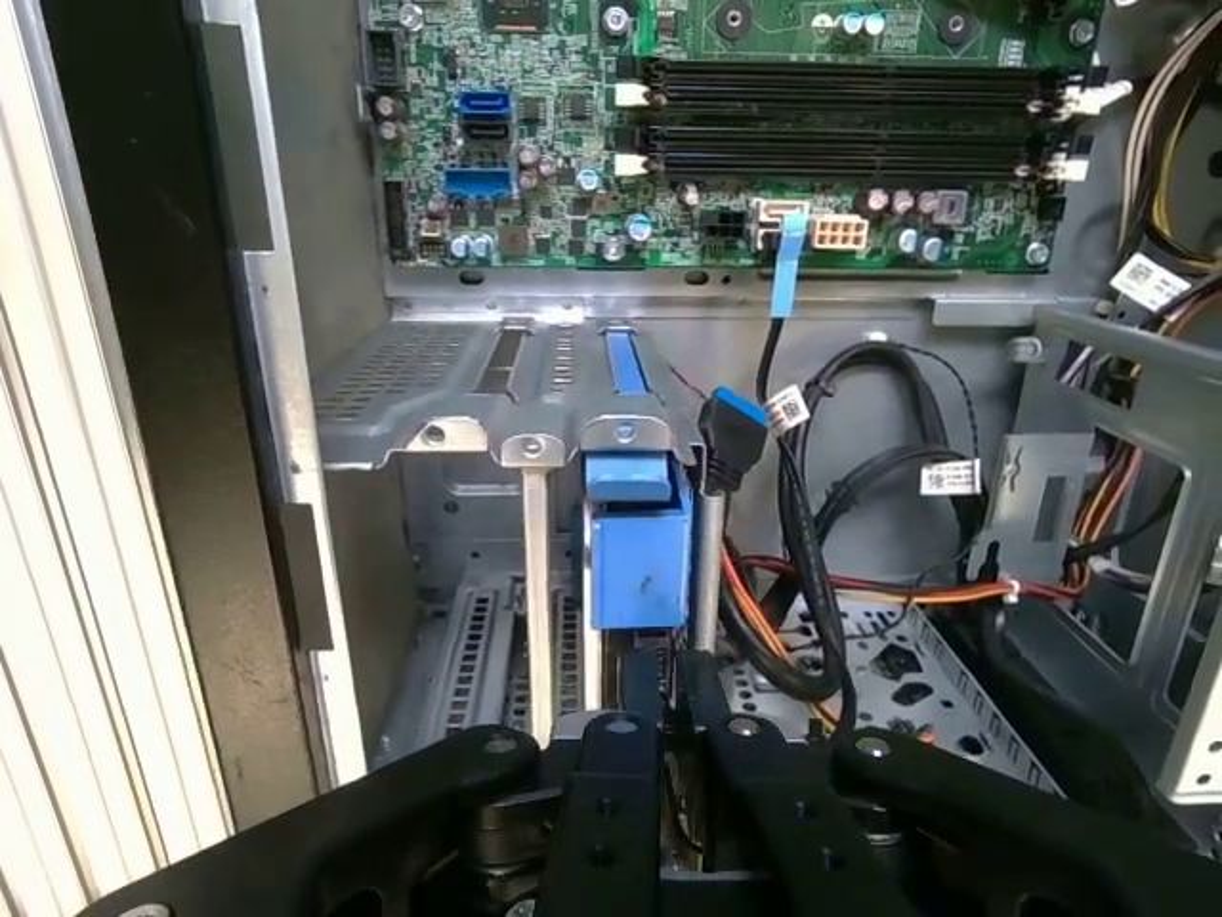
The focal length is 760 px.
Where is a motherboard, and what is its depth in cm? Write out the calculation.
Pixel: (625, 134)
Endpoints: (375, 136), (1083, 136)
Apparent size = 1083 − 375 = 708 px
True size ≈ 24.0 cm
Depth = focal length × true size ÷ apparent size = 760 × 24.0 ÷ 708 = 25.8 cm
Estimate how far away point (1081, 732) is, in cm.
24.2
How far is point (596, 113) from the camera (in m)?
0.26
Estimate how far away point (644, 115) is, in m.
0.25
